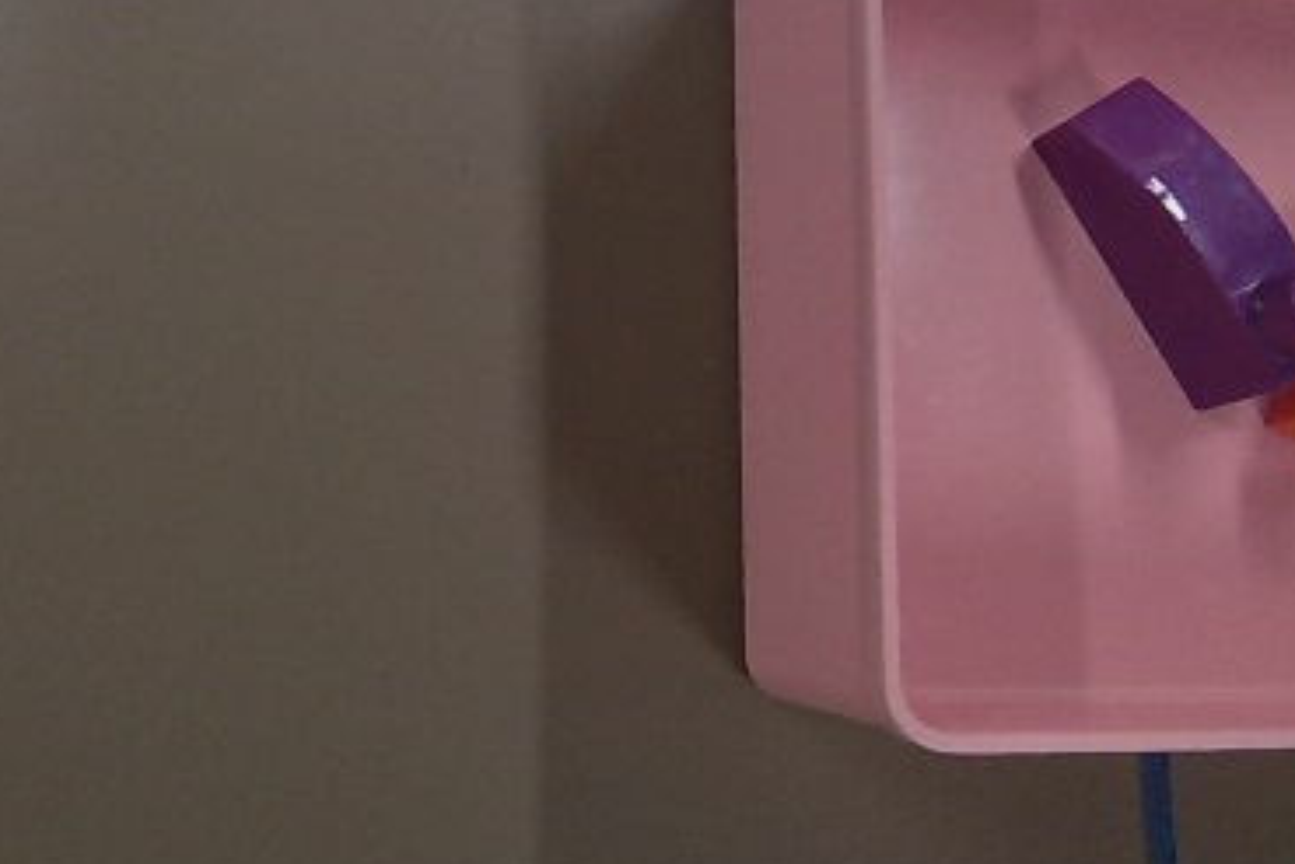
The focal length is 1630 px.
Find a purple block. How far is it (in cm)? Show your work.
Location: (1240, 313)
Edge pixels: (1120, 287), (1265, 197)
Size in pixels = sqrt((1265 - 1120)^2 + (287 - 197)^2) = 171 px
Actual size ≈ 4.6 cm
Distance = focal length * actual size / size in pixels = 1630 * 4.6 / 171 = 43.8 cm
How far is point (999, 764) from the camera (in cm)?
45.3
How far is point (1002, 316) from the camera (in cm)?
46.9
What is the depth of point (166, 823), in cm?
38.9
